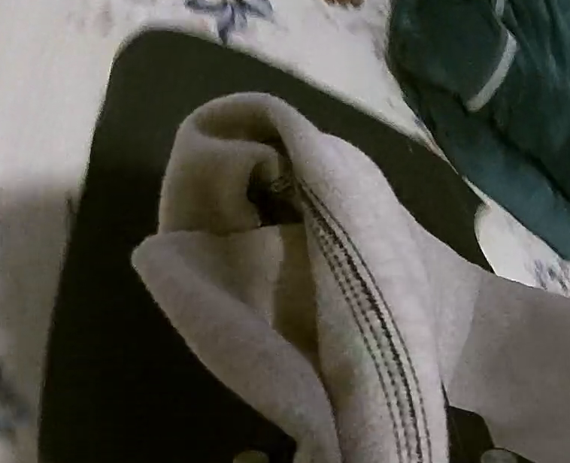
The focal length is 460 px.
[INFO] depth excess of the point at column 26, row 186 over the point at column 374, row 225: 166 millimetres
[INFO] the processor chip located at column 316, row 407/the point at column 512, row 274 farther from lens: Not in this picture
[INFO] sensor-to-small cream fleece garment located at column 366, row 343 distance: 72 millimetres
